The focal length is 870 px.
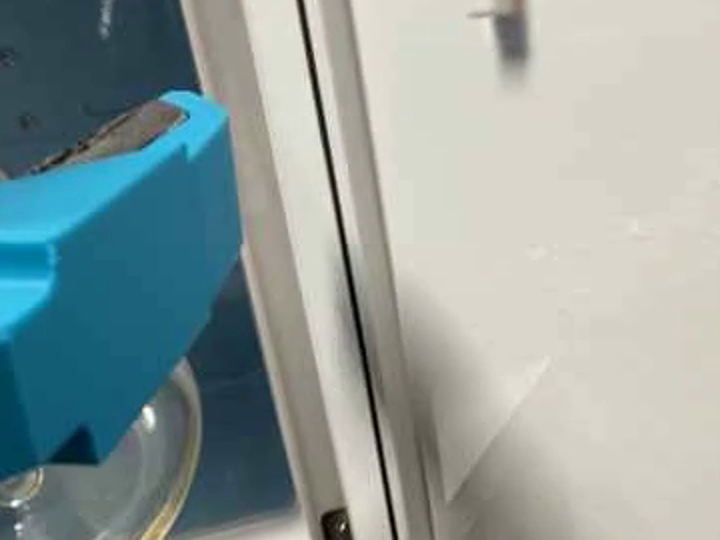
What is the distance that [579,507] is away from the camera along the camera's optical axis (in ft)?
0.587

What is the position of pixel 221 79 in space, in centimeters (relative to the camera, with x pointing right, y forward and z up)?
(-3.5, 22.7, 4.9)

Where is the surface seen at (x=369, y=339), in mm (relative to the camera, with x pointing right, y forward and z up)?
(2, 217, -17)

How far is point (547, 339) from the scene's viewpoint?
0.169 metres

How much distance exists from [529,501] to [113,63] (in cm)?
30.8

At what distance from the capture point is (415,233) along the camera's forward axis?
0.194m

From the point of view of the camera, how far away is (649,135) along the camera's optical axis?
13.4 centimetres

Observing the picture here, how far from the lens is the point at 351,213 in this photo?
20.4 cm

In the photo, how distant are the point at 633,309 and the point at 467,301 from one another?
0.150 feet

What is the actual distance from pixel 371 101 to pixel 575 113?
0.058 m

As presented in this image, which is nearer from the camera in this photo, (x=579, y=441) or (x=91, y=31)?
(x=579, y=441)

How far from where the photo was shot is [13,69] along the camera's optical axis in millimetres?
409

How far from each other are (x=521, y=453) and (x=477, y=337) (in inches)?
1.09

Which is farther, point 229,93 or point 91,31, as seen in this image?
point 91,31

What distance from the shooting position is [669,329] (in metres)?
0.143

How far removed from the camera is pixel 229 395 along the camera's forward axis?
0.384 metres

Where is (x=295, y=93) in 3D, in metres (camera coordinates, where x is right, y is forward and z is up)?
(-0.015, 0.208, 0.042)

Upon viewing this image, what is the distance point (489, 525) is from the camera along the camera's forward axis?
8.28 inches

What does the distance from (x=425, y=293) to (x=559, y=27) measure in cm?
7.4

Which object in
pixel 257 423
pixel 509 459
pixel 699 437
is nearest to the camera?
pixel 699 437

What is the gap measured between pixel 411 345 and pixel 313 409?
6.1 centimetres

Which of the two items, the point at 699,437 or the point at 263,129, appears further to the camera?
the point at 263,129

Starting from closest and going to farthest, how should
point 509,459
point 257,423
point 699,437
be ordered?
point 699,437 < point 509,459 < point 257,423
